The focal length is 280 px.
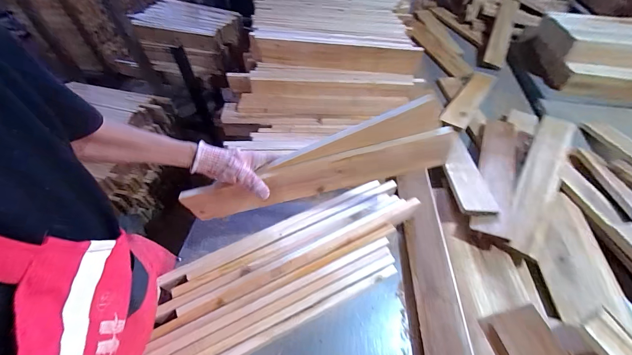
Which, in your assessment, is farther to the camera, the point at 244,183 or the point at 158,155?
the point at 244,183

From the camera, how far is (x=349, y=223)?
59.0 centimetres

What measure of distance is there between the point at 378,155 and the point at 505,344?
40.2cm

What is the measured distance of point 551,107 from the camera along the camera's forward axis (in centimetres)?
114.9

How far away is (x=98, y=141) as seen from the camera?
377 mm

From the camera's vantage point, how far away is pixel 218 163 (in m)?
0.471

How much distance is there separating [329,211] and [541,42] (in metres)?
1.295

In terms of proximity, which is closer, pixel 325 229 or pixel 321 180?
pixel 321 180

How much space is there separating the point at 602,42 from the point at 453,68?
488mm

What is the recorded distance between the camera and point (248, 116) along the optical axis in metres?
0.793

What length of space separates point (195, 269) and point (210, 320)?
9.8 centimetres

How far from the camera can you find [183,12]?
1467 mm

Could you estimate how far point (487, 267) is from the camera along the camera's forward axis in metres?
0.589

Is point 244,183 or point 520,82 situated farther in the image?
point 520,82

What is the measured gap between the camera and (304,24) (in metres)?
0.923

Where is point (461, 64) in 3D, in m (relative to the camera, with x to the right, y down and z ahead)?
(0.648, -0.505, 1.237)

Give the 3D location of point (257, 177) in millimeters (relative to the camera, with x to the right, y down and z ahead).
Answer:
(-103, 0, 489)

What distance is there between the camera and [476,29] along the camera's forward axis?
1399 mm

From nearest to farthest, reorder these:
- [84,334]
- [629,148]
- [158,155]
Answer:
[84,334]
[158,155]
[629,148]

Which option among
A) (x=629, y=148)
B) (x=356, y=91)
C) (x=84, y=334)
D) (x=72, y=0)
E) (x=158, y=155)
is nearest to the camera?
(x=84, y=334)

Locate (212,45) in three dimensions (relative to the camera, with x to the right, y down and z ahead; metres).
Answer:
(-0.482, -0.615, 1.292)

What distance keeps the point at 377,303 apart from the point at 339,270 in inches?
4.81

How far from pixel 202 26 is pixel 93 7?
905 mm
